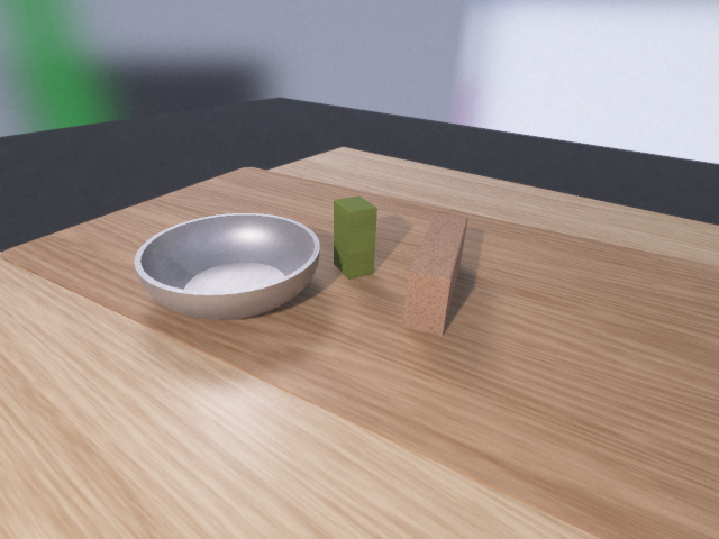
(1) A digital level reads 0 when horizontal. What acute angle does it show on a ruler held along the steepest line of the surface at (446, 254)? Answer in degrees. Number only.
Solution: 0
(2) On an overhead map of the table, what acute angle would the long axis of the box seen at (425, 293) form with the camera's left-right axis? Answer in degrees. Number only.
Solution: 72
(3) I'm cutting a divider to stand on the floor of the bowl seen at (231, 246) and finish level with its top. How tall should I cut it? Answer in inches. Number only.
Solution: 1.1
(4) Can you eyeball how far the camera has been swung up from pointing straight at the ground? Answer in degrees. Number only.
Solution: 60
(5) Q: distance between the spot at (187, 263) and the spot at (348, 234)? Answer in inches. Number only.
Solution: 4.5
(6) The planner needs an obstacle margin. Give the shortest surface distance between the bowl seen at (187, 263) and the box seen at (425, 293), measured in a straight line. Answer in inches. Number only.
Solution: 2.3
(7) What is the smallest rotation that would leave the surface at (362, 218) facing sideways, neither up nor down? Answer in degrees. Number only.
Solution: 0
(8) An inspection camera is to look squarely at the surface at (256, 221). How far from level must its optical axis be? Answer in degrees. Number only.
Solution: 8
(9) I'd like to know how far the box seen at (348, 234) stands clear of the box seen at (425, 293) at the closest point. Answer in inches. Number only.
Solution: 1.3
